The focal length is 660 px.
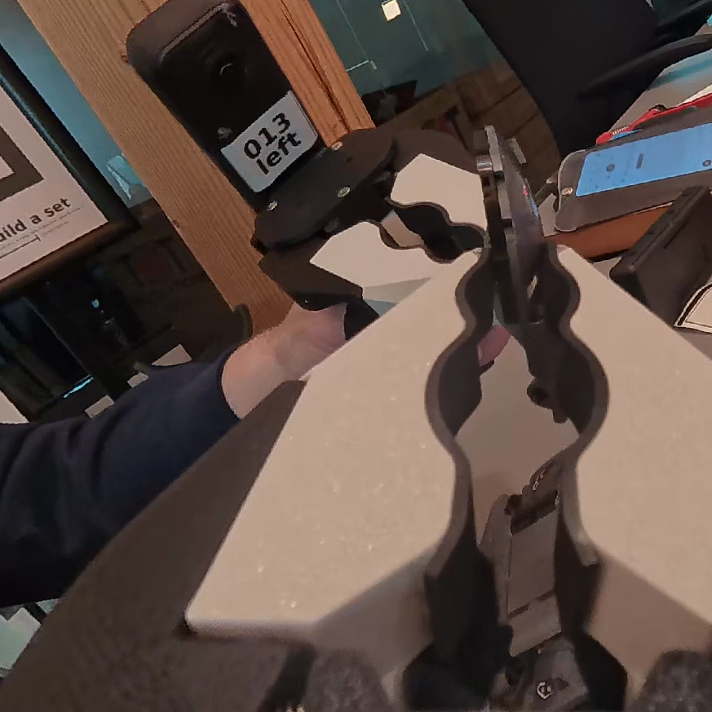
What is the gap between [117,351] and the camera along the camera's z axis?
3218mm

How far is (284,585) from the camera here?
0.236 feet

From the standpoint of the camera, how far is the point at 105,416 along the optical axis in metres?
0.438

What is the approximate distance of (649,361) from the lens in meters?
0.090

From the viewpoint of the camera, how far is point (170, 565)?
0.077m

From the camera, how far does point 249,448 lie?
90mm

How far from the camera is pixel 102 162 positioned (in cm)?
284.4
